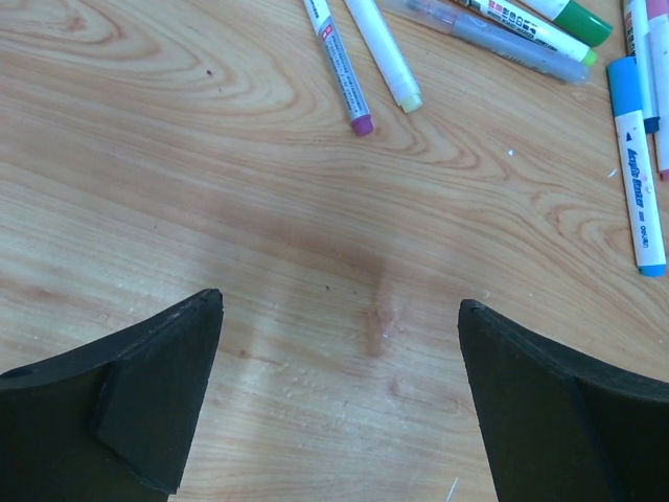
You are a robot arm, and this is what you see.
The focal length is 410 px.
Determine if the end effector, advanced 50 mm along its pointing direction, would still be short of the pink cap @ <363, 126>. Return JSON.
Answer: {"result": true}
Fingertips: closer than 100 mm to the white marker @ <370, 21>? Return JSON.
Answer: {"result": false}
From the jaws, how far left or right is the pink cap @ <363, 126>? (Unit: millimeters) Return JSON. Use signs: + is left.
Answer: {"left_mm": -9}
